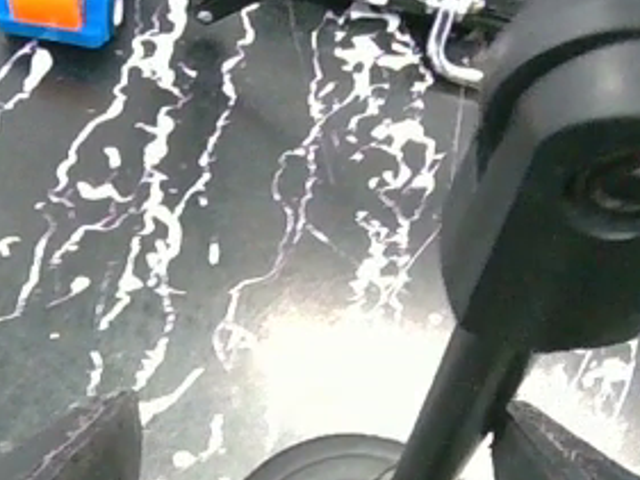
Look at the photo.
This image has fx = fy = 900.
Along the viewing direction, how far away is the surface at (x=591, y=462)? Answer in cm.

10.9 cm.

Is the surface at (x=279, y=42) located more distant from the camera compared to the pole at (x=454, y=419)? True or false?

True.

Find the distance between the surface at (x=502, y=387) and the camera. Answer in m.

0.140 m.

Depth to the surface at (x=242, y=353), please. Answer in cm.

37.7 cm.

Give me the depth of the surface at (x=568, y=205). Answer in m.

0.090 m.

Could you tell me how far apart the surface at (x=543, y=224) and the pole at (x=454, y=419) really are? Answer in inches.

2.6 in.

